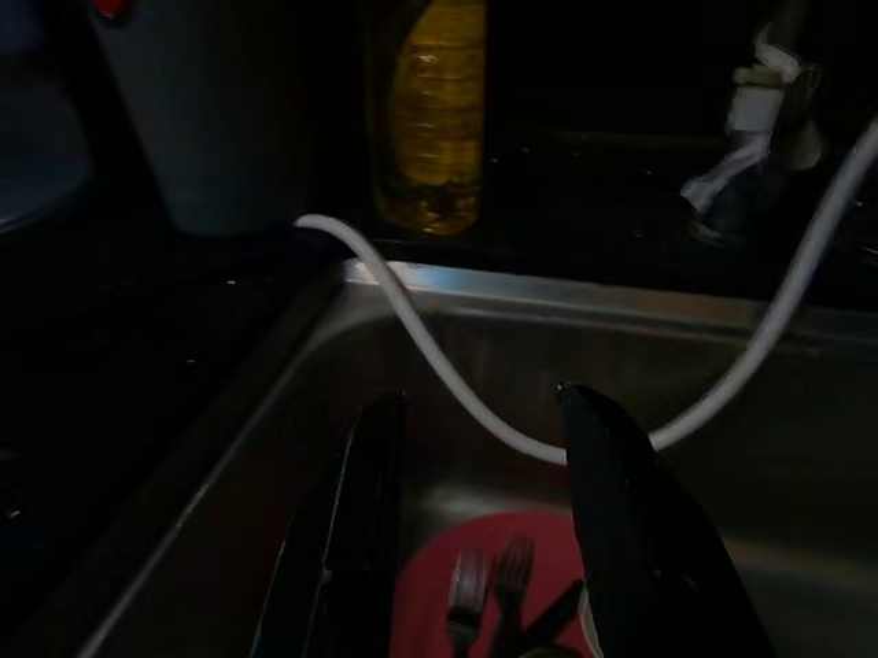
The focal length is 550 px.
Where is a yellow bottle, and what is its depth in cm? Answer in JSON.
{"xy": [428, 102], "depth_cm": 35.3}
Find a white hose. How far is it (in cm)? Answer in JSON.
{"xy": [845, 184], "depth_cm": 27.3}
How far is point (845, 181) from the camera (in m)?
0.27
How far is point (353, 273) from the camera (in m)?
0.38
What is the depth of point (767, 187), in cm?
29.0
